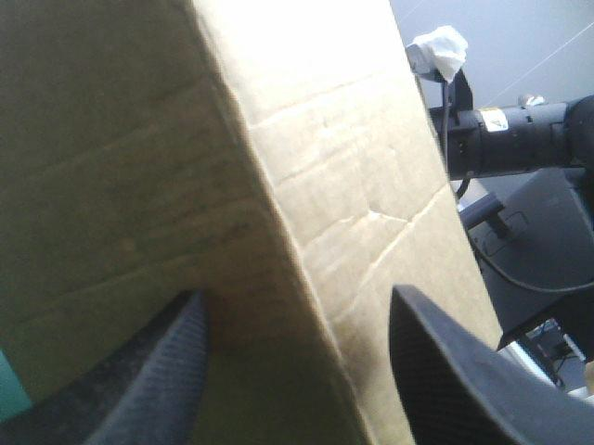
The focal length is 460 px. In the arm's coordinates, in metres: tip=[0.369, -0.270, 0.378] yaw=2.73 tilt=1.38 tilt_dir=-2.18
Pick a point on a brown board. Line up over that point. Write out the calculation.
Brown board: pixel (306, 149)
Spot straight below the gripper: (299, 320)
Offset right in the image ≈ -0.021 m
Offset up in the image ≈ 0.029 m
Image right, in the arm's axes = (cos(yaw), sin(yaw)) = (cos(2.73), sin(2.73)) = (-0.916, 0.400)
Image up, in the arm's axes = (-sin(yaw), cos(yaw)) = (-0.400, -0.916)
Move = offset right × image right + offset up × image up = -0.021 × (-0.916, 0.400) + 0.029 × (-0.400, -0.916) = (0.008, -0.035) m
Goal = tip + move = (0.369, -0.270) + (0.008, -0.035) = (0.377, -0.305) m
Distance to move = √(0.008² + (-0.035)²) = 0.036 m
Lined up before the move (within 0.02 m)? 0.036 ≥ 0.02, so no
